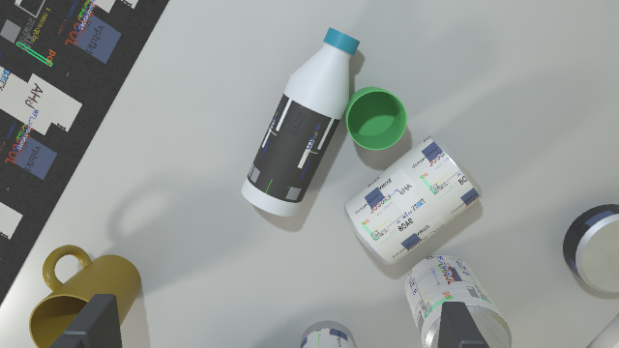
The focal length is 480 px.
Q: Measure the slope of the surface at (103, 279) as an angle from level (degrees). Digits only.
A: 86
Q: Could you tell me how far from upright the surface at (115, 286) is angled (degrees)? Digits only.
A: 4
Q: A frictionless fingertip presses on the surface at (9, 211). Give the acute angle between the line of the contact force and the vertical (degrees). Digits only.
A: 0
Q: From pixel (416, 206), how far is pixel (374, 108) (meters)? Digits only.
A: 0.11
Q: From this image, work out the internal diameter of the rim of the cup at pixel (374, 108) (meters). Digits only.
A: 0.05
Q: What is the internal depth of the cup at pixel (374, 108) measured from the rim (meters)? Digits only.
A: 0.05
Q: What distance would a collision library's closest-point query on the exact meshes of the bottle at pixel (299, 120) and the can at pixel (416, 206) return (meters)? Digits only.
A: 0.04
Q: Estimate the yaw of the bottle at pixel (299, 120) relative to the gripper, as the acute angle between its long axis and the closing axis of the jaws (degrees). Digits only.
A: 66
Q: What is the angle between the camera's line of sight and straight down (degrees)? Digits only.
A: 16
